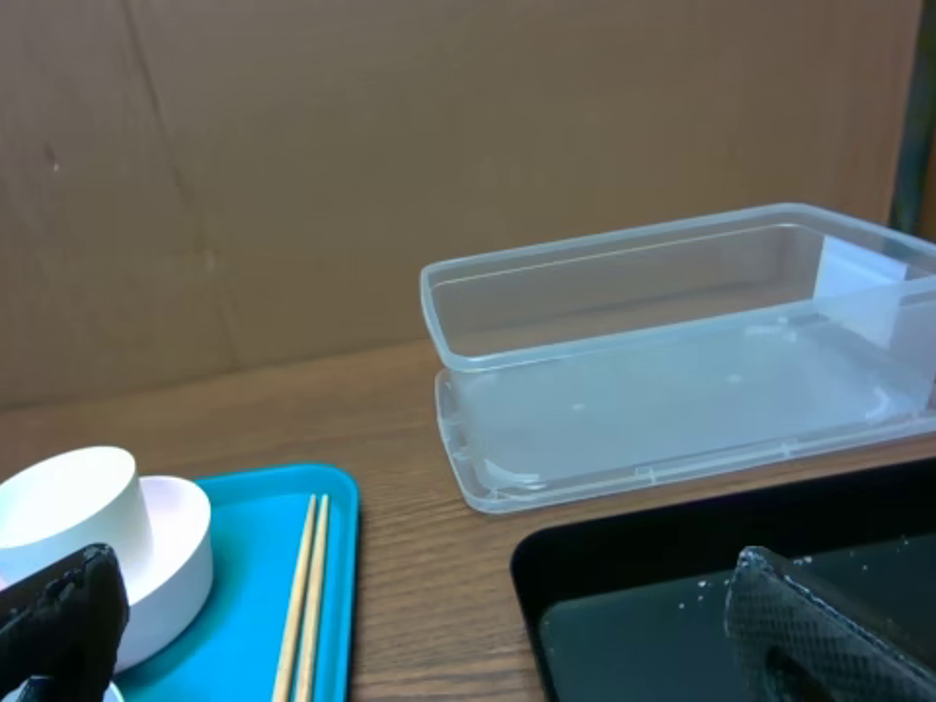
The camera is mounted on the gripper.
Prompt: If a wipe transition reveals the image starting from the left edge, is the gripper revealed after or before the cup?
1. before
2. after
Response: 2

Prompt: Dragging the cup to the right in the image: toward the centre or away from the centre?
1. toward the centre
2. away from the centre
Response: 1

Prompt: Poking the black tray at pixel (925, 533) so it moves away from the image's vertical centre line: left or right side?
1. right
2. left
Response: 2

